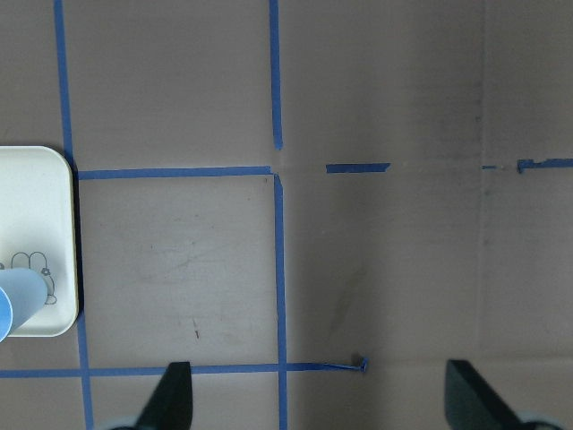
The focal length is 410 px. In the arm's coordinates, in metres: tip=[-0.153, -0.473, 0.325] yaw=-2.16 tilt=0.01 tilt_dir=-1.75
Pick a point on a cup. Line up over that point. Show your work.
Cup: pixel (22, 286)
Going straight down, the gripper lands at: (297, 236)
Error right in the picture: about -0.294 m
Error up in the picture: about -0.042 m
Picture right, in the arm's axes = (cos(yaw), sin(yaw)) = (cos(-2.16), sin(-2.16)) = (-0.556, -0.831)
Picture up, in the arm's axes = (-sin(yaw), cos(yaw)) = (0.831, -0.556)
Move = error right * picture right + error up * picture up = -0.294 * (-0.556, -0.831) + (-0.042) * (0.831, -0.556) = (0.129, 0.268) m
Target = tip + move = (-0.153, -0.473) + (0.129, 0.268) = (-0.024, -0.205) m
Distance to move = sqrt(0.129^2 + 0.268^2) = 0.297 m
Lined up already (within 0.02 m)? 0.297 >= 0.02, so no
